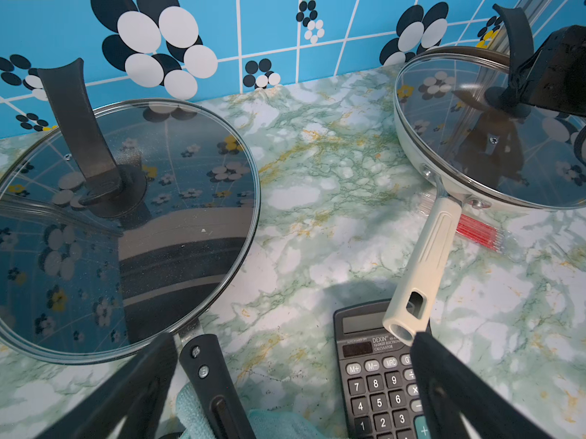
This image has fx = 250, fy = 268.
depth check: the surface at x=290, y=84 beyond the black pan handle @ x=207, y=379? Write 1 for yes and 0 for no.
1
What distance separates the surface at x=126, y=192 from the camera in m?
0.253 m
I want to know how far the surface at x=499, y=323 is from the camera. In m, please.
0.341 m
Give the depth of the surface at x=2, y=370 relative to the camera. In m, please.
0.288 m
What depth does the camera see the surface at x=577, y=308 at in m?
0.354 m
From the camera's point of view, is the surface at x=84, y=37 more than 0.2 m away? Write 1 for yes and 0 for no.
1
